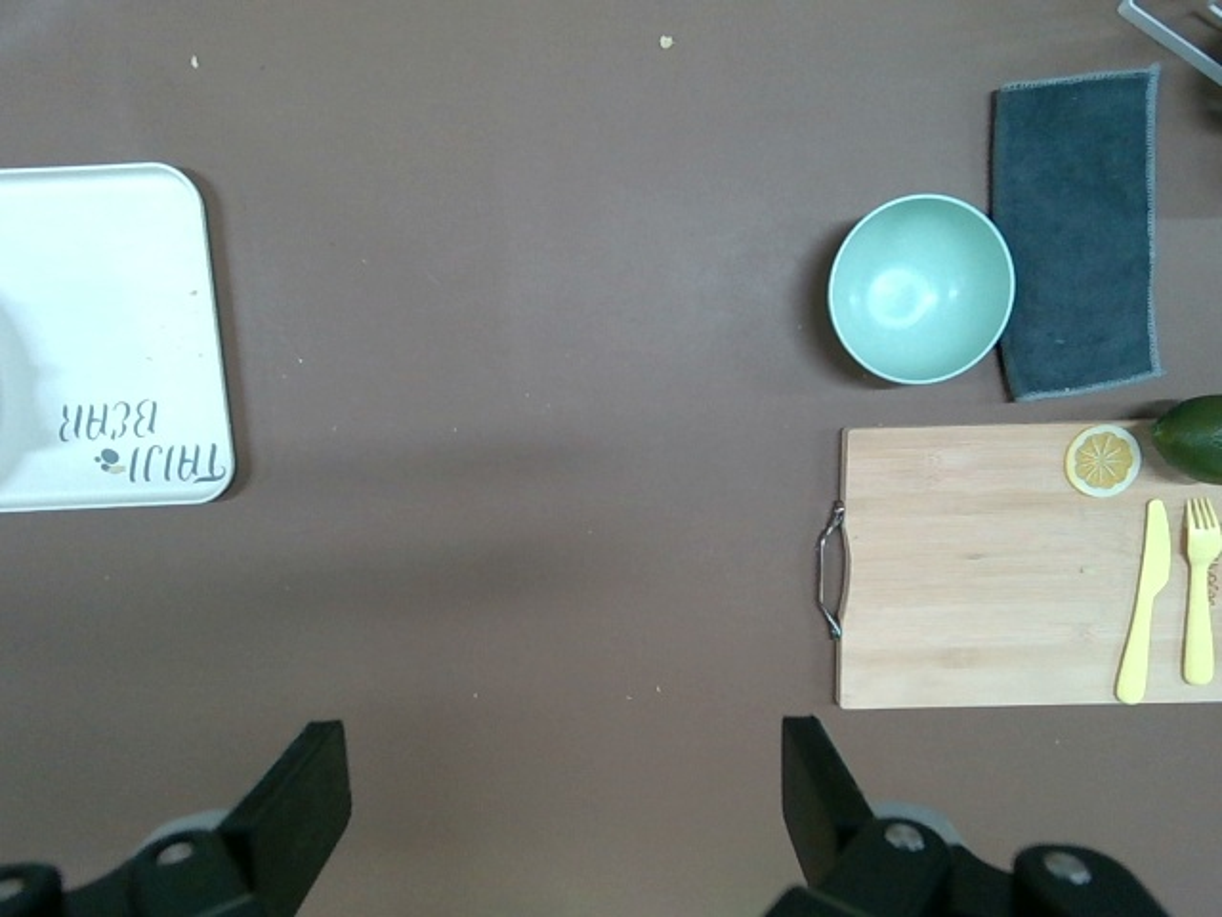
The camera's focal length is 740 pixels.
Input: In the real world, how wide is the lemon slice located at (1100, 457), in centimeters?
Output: ~5.9 centimeters
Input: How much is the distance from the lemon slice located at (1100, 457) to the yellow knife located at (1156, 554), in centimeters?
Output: ~9.7 centimeters
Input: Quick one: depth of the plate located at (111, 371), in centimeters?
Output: ~59.4 centimeters
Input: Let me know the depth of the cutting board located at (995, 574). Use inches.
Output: ~23.6 inches
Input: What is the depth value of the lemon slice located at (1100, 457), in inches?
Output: ~22.9 inches
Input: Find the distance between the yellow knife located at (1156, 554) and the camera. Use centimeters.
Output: ~59.5 centimeters
